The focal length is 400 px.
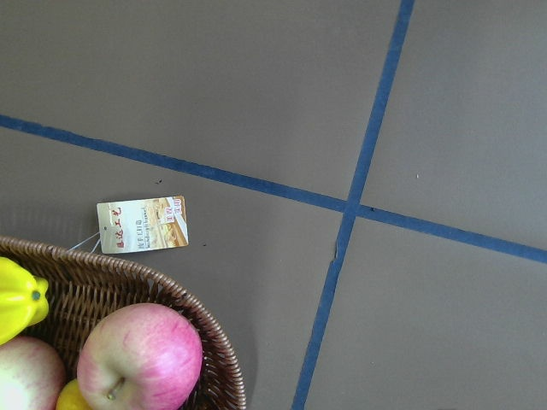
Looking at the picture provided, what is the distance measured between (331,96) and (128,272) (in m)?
0.21

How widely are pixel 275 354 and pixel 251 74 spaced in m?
0.23

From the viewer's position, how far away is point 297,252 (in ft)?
1.07

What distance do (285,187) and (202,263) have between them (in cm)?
9.5

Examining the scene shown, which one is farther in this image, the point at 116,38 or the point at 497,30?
the point at 116,38

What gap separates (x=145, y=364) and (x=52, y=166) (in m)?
0.19

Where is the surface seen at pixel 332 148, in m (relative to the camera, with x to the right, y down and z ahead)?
(0.047, -0.045, 0.318)

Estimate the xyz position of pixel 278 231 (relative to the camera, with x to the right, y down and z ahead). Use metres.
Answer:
(0.003, 0.023, 0.326)

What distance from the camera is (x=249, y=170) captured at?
0.33 m

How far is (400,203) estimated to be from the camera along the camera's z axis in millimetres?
317

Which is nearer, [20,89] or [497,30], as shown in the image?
[497,30]

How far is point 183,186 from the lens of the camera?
1.081 feet

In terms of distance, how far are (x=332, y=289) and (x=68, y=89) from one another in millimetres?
277

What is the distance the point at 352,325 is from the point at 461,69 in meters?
0.22

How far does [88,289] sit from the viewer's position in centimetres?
32.5

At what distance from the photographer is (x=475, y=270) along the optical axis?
0.32 metres

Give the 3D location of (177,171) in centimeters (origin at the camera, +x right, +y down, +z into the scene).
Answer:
(-8.1, -2.7, 32.9)

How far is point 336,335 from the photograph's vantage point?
32.8cm

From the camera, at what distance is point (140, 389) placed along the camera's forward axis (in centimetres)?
25.0

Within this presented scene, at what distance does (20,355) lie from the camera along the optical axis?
291 mm
